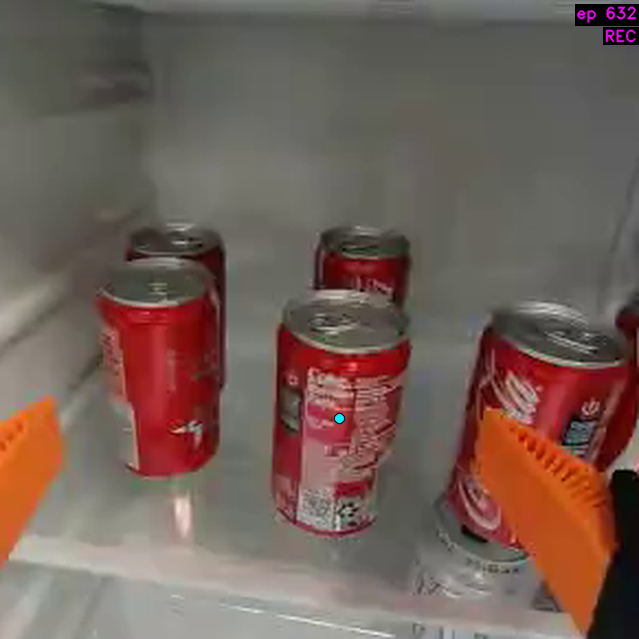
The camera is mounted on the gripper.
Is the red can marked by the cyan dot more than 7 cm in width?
no
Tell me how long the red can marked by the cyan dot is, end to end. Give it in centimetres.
11.2
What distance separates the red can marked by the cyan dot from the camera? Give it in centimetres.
21.3
